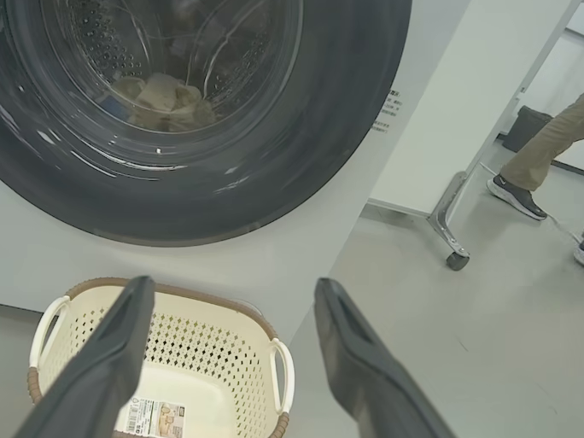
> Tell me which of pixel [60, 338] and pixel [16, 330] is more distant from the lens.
pixel [16, 330]
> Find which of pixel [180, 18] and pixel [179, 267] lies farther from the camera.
pixel [179, 267]
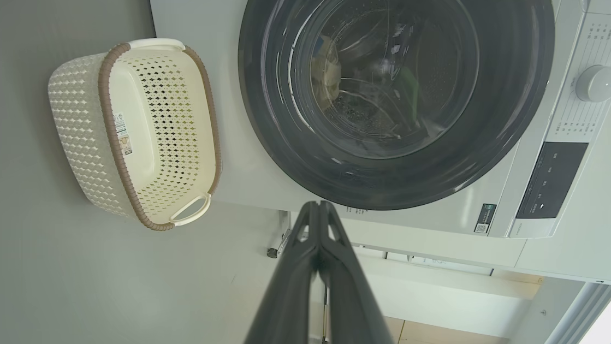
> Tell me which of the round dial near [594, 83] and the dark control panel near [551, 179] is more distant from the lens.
the dark control panel
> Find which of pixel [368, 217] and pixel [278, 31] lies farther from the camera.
pixel [368, 217]
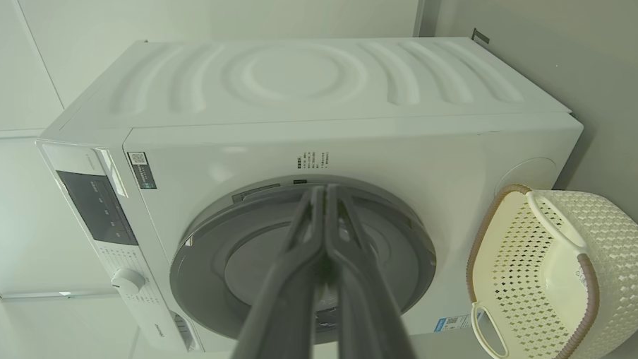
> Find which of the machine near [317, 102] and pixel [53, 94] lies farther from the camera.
pixel [53, 94]
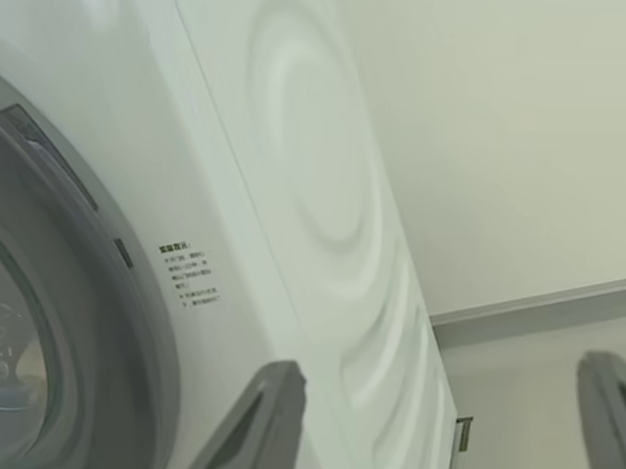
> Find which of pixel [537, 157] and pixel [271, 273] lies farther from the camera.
pixel [537, 157]
